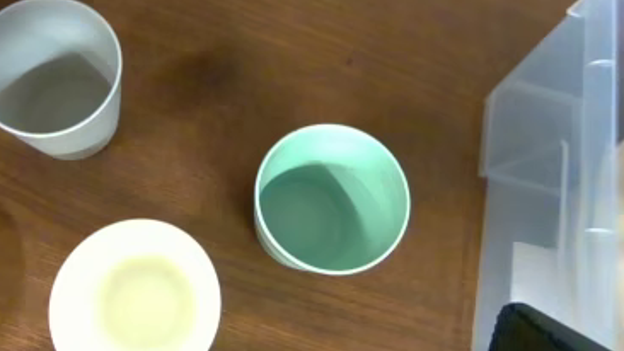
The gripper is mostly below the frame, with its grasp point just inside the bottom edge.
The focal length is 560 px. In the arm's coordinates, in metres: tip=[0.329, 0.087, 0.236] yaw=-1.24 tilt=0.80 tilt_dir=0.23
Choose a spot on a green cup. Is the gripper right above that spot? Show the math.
Green cup: at (333, 191)
Going straight down, the gripper lands at: (204, 334)
Gap right in the image ~ 0.081 m
Gap up in the image ~ 0.086 m
Image right, in the arm's axes = (cos(yaw), sin(yaw)) = (cos(-1.24), sin(-1.24)) = (0.325, -0.946)
Image up, in the arm's axes = (-sin(yaw), cos(yaw)) = (0.946, 0.325)
Move = gap right * image right + gap up * image up = 0.081 * (0.325, -0.946) + 0.086 * (0.946, 0.325) = (0.108, -0.049) m
Goal = tip + move = (0.329, 0.087) + (0.108, -0.049) = (0.437, 0.038) m
Length of the move = sqrt(0.108**2 + (-0.049)**2) = 0.119 m
Lined up (within 0.02 m)? 0.119 >= 0.02, so no
